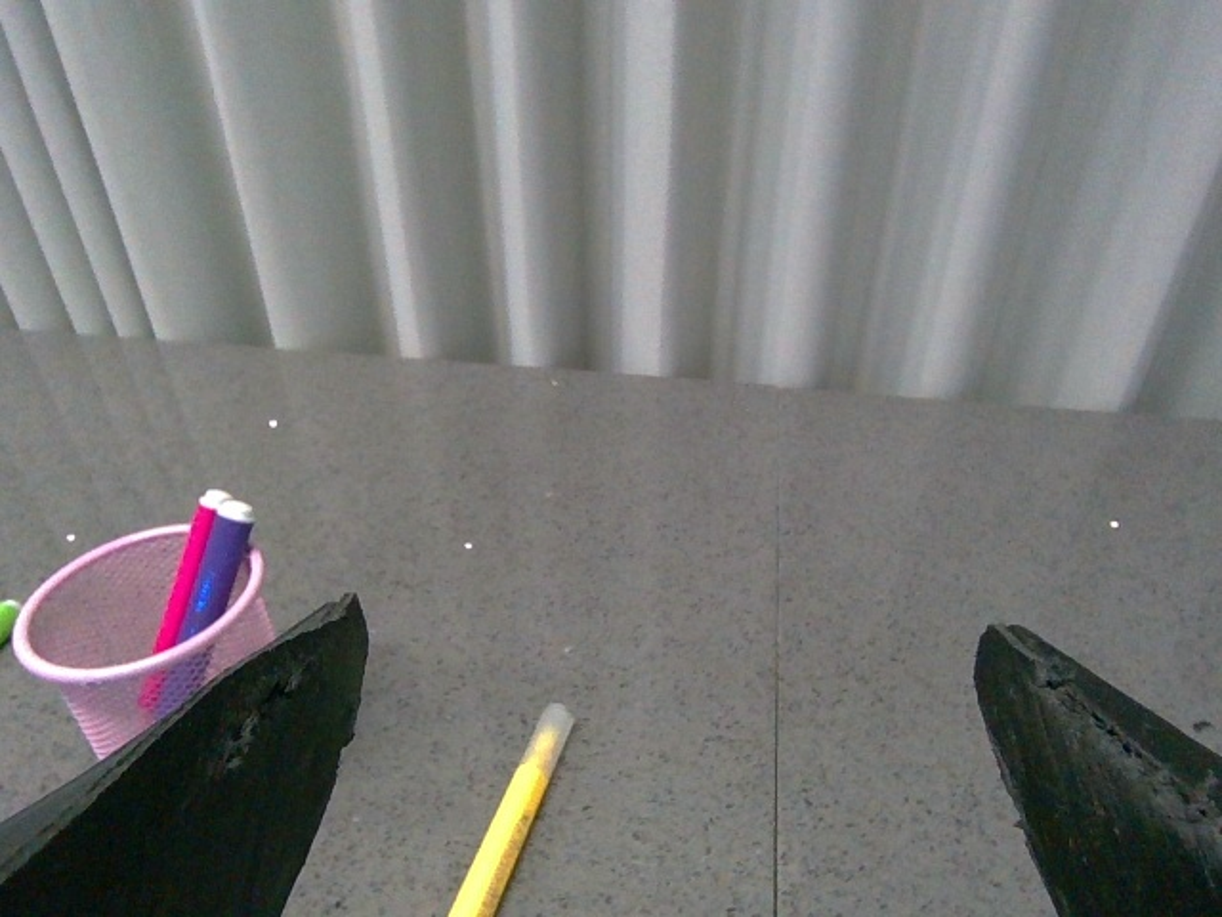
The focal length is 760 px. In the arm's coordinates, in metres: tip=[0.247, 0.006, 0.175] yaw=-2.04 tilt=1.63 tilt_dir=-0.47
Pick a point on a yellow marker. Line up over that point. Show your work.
Yellow marker: at (506, 822)
Going straight down, the gripper lands: below the image
Gap right in the image ≈ -0.057 m
Gap up in the image ≈ 0.129 m
Image right, in the arm's axes = (cos(yaw), sin(yaw)) = (cos(-2.04), sin(-2.04)) = (-0.452, -0.892)
Image up, in the arm's axes = (-sin(yaw), cos(yaw)) = (0.892, -0.452)
Move = gap right × image right + gap up × image up = -0.057 × (-0.452, -0.892) + 0.129 × (0.892, -0.452) = (0.141, -0.007) m
Goal = tip + move = (0.247, 0.006) + (0.141, -0.007) = (0.388, -0.001) m
Length of the move = √(0.141² + (-0.007)²) = 0.141 m
Lined up to begin with (within 0.02 m)? 0.141 ≥ 0.02, so no
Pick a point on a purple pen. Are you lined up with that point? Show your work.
Purple pen: at (218, 572)
Going straight down, the gripper lands: below the image
Gap right in the image ≈ -0.168 m
Gap up in the image ≈ 0.169 m
Image right, in the arm's axes = (cos(yaw), sin(yaw)) = (cos(-2.04), sin(-2.04)) = (-0.452, -0.892)
Image up, in the arm's axes = (-sin(yaw), cos(yaw)) = (0.892, -0.452)
Move = gap right × image right + gap up × image up = -0.168 × (-0.452, -0.892) + 0.169 × (0.892, -0.452) = (0.227, 0.073) m
Goal = tip + move = (0.247, 0.006) + (0.227, 0.073) = (0.474, 0.079) m
Length of the move = √(0.227² + 0.073²) = 0.238 m
Lined up (within 0.02 m)? 0.238 ≥ 0.02, so no
